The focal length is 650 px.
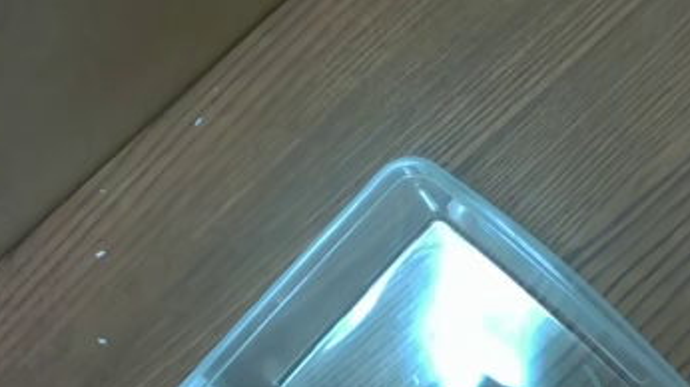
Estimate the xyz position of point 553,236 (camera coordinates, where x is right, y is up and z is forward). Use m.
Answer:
(0.124, -0.025, 0.371)

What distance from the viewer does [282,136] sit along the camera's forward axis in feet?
1.427

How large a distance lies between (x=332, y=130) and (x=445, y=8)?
108mm

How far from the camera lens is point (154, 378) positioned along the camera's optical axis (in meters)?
0.426

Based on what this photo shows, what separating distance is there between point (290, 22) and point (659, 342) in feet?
1.019

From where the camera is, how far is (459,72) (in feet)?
1.343

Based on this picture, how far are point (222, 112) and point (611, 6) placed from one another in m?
0.261

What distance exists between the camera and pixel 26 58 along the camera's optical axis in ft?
1.184

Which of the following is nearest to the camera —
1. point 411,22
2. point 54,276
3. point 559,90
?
point 559,90

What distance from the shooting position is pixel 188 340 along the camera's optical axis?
0.424 meters

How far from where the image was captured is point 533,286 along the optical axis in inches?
14.53

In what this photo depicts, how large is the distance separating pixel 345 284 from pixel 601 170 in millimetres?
166

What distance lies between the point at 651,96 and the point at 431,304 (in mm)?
183

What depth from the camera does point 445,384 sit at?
372 mm

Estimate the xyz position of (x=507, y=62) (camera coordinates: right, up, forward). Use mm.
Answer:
(103, 82, 402)

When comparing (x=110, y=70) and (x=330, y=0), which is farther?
(x=330, y=0)

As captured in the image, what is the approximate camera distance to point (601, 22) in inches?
15.34

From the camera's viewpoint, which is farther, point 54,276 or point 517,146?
point 54,276

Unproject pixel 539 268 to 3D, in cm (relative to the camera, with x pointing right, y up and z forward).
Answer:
(11.6, -4.4, 37.0)

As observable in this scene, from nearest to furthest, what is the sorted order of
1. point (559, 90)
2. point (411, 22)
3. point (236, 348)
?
1. point (236, 348)
2. point (559, 90)
3. point (411, 22)

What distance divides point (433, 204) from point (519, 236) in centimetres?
5.3

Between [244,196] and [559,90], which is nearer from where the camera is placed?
[559,90]

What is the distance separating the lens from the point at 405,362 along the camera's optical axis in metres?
0.381
